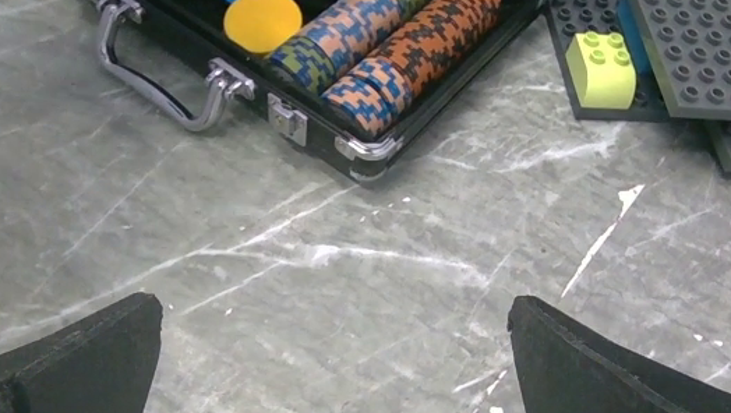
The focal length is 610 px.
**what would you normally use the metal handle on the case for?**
carrying the case around

**Find the depth of the lime brick at x=600, y=69.**
384 mm

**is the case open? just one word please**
yes

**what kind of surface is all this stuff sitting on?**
it's a grey surface with a marble-like pattern and white veins.

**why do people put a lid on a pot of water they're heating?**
so it boils faster

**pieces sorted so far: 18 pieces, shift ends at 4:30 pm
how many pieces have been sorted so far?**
18 pieces have been sorted so far.

**I want to know how far the spot at x=214, y=4 is from the camera.**
416 mm

**What's the camera's distance to the spot at x=596, y=73?**
383 mm

**What is the direct line distance between the lime brick at x=600, y=69 and the spot at x=214, y=4?**
258 mm

